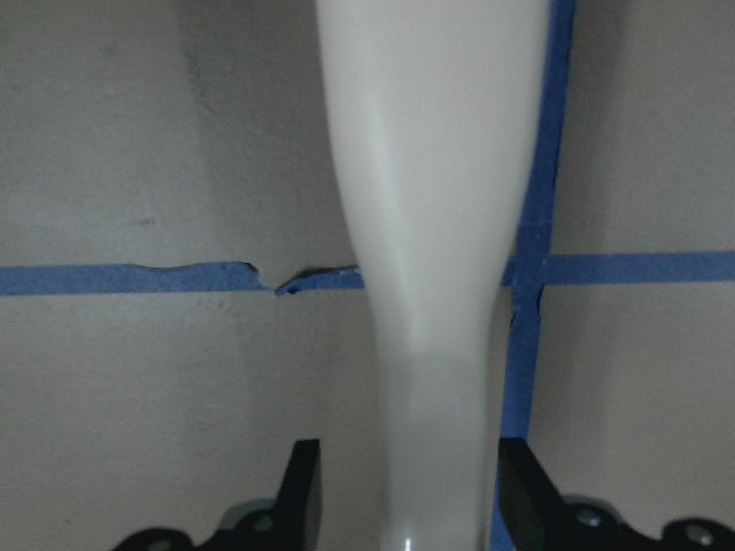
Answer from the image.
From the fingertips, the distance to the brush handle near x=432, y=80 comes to 11.4 centimeters.
